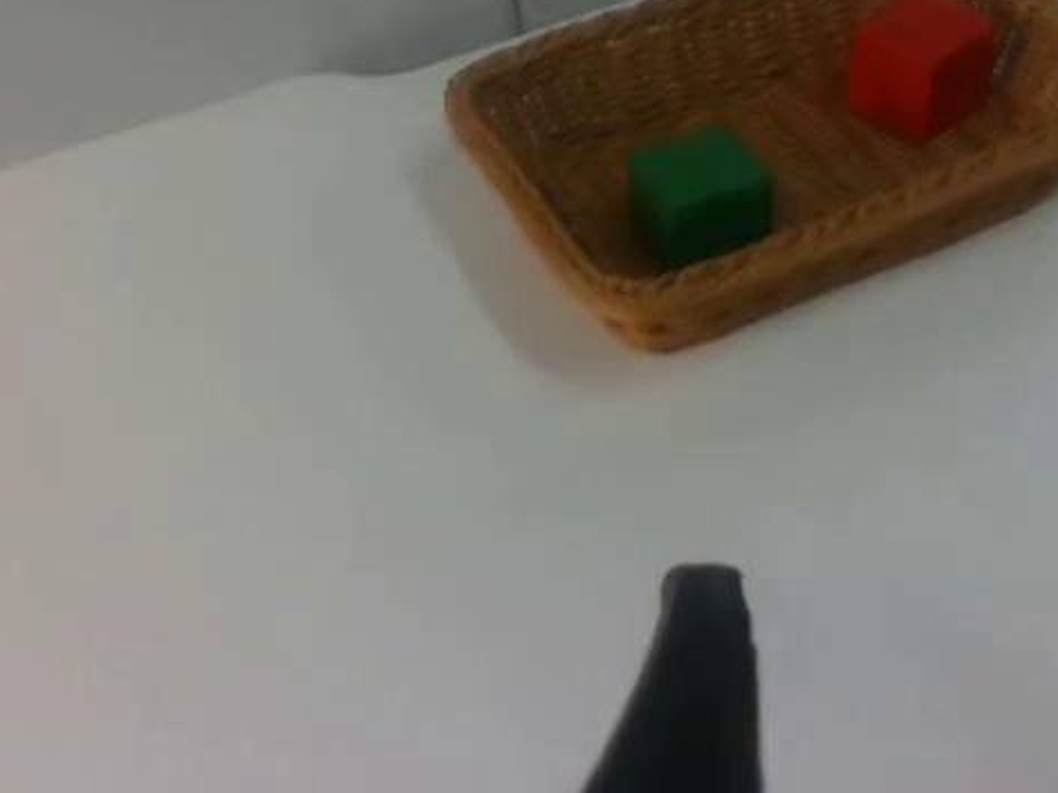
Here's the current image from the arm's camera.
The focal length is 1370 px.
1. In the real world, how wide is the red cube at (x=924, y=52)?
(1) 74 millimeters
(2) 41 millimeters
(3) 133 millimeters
1
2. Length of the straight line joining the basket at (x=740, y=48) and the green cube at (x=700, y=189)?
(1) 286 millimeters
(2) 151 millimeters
2
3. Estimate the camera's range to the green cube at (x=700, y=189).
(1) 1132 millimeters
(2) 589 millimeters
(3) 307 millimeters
2
